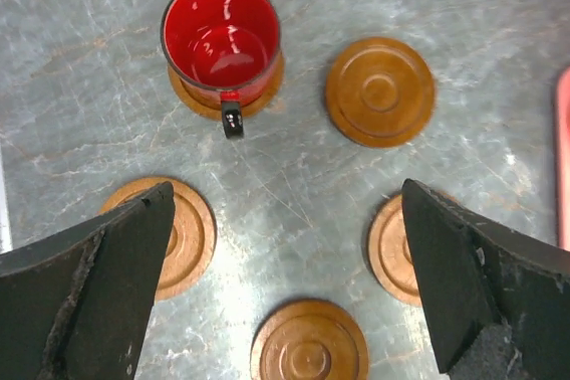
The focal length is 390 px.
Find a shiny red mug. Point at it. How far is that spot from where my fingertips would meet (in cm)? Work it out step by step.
Where the fingertips would meet: pixel (286, 192), depth: about 14.9 cm
Shiny red mug: pixel (220, 23), depth: about 35.2 cm
Ahead = object depth - fingertip depth = 35.2 - 14.9 = 20.3 cm
Right of the fingertips: about -6.2 cm
Down from the fingertips: about -12.4 cm
Straight-line distance = sqrt(ahead^2 + right^2 + down^2) = sqrt(20.3^2 + (-6.2)^2 + (-12.4)^2) = 24.6 cm
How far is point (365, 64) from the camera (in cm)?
38.6
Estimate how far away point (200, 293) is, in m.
0.362
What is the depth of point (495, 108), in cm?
40.2
